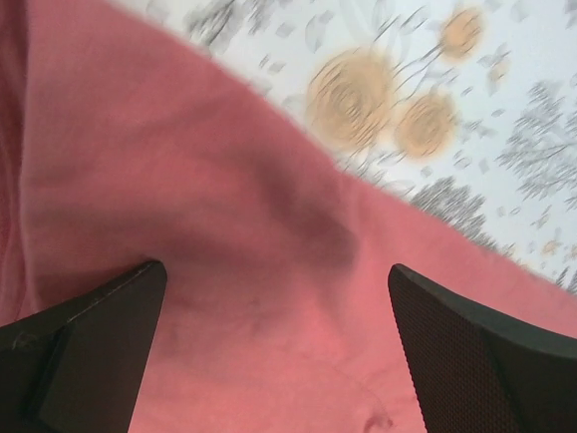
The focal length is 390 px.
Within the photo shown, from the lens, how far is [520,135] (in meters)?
0.20

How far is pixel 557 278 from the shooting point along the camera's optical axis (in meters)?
0.28

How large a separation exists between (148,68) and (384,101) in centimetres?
9.3

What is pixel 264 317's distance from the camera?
181 millimetres

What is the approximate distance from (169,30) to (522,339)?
0.12 metres

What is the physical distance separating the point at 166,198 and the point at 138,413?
0.344 ft

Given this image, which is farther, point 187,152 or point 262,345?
point 262,345

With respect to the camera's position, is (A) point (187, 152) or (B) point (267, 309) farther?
(B) point (267, 309)

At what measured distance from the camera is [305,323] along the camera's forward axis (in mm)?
191

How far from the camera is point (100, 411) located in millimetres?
95

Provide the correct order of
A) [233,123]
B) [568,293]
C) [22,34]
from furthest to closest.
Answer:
[568,293], [233,123], [22,34]

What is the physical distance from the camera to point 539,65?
187mm

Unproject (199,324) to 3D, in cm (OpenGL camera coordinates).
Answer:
(-3.9, -4.7, -16.9)

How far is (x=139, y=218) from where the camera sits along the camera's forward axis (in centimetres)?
13.1

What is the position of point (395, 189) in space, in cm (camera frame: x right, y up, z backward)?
(5.0, 1.3, -18.4)

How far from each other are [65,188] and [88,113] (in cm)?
2.4

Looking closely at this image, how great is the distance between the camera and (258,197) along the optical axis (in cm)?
15.2

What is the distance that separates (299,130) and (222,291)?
0.07 meters

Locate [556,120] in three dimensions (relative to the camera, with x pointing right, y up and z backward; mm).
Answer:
(140, 50, -208)

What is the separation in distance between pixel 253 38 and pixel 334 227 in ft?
0.27

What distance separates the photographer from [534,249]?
0.25m

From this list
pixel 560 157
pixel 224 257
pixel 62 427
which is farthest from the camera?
pixel 560 157

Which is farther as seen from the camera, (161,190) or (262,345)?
(262,345)
